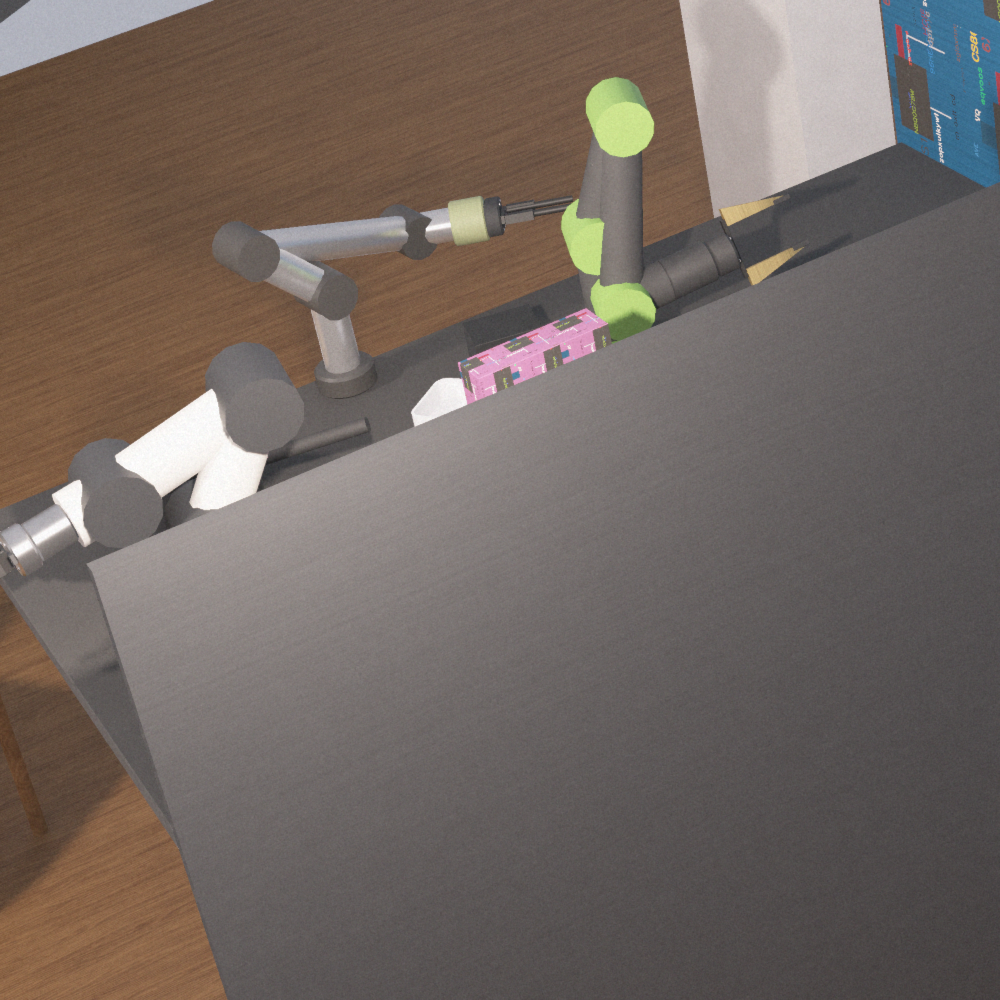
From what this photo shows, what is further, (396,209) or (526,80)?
(526,80)

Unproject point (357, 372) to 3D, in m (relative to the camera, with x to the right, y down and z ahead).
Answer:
(-0.211, -0.189, 3.962)

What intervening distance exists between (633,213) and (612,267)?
0.083 meters

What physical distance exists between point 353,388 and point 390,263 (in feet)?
8.146

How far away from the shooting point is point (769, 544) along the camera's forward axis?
330.0 centimetres

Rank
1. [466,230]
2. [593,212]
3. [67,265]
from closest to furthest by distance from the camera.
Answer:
[593,212], [466,230], [67,265]

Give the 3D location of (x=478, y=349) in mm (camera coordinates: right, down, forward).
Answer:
(-31, -217, 3854)

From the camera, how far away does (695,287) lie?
383.7 centimetres

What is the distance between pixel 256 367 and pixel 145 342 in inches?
117.38

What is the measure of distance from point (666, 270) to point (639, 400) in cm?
73.6

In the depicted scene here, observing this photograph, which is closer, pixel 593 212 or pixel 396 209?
pixel 593 212

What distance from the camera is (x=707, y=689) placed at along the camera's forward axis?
11.001ft

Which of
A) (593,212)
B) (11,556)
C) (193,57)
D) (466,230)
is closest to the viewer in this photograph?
(11,556)

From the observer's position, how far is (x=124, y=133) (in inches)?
290.80

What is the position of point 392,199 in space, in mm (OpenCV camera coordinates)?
(-270, -753, 6711)

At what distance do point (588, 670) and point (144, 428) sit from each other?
2.869 metres

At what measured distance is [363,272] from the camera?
6.400m

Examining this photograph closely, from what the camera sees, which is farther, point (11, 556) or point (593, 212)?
point (593, 212)

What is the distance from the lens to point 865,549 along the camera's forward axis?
3.375 meters

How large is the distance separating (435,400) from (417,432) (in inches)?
34.91

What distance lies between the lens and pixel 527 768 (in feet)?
10.744

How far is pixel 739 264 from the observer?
384.7 cm

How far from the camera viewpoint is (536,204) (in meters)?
4.172
